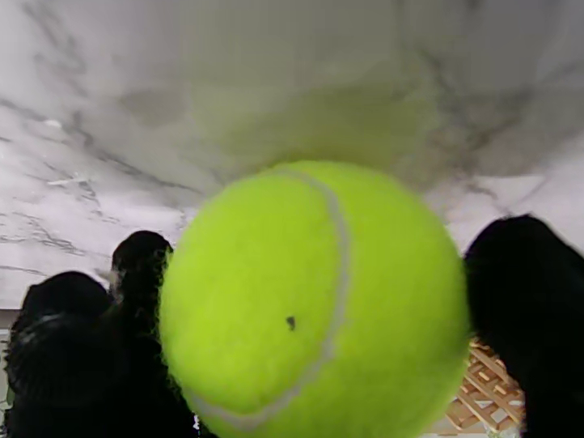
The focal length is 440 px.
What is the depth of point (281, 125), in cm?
7.8
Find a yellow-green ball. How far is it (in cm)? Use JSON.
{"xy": [315, 313], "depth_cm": 6.9}
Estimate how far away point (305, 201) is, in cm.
7.3
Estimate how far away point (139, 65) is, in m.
0.07
